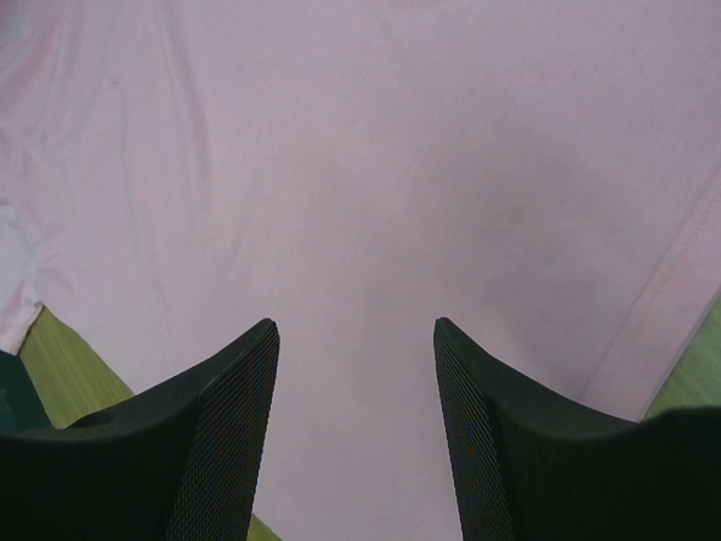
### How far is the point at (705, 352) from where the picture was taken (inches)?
7.5 in

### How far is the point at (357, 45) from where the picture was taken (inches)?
10.1 in

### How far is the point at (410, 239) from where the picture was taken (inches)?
9.6 in

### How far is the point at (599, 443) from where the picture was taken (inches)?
1.7 in

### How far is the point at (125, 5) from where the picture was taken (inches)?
13.1 in

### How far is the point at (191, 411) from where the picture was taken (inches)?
3.2 in

